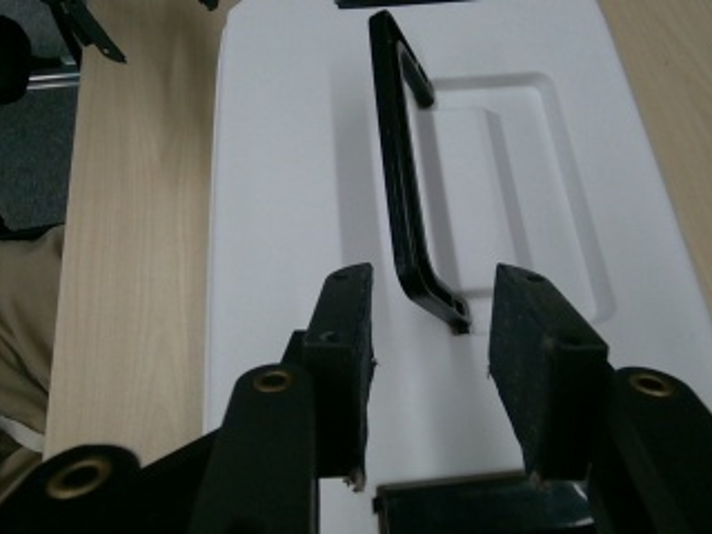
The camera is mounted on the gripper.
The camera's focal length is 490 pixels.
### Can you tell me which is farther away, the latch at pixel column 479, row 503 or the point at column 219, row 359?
point at column 219, row 359

